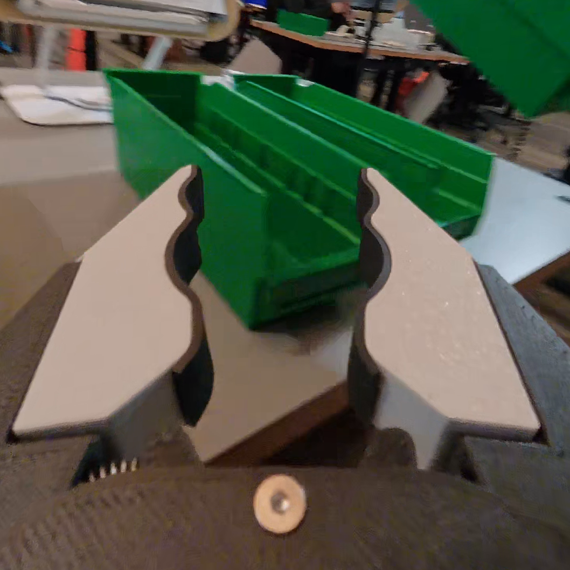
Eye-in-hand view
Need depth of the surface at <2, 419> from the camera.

Approximately 2.7 in.

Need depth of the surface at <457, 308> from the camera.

Approximately 3.3 in.

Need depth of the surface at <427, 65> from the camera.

Approximately 128.3 in.

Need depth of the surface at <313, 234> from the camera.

Approximately 13.5 in.

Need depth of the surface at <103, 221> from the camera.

Approximately 14.3 in.

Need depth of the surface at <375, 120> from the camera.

Approximately 17.8 in.

